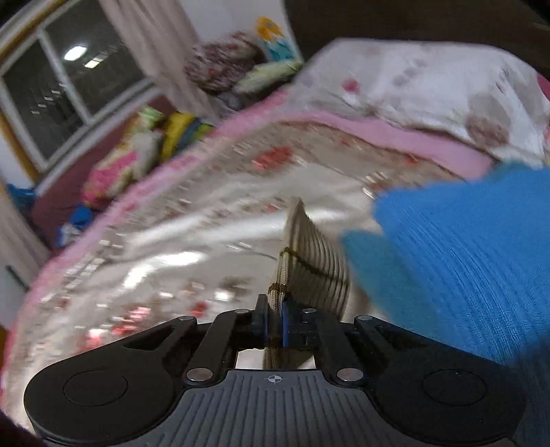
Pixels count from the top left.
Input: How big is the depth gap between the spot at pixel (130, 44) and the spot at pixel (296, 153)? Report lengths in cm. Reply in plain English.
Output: It's 79.4 cm deeper.
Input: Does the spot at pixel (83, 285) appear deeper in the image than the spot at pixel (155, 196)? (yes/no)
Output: No.
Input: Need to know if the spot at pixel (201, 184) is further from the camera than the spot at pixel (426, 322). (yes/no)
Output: Yes.
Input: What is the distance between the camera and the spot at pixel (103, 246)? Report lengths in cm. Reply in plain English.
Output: The spot at pixel (103, 246) sits about 60.5 cm away.
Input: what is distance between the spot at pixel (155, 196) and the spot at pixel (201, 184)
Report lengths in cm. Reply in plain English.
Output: Just about 20.5 cm.
